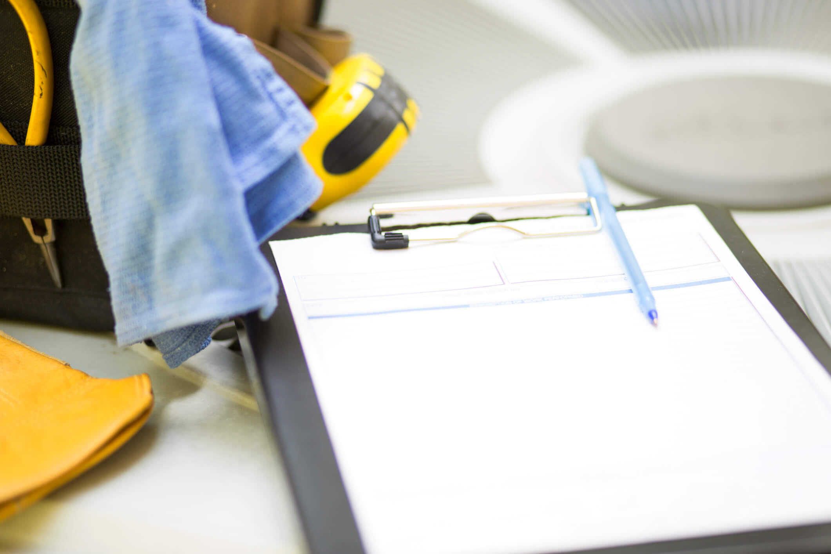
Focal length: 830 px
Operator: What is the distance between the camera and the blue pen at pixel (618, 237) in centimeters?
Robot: 41.9 centimetres
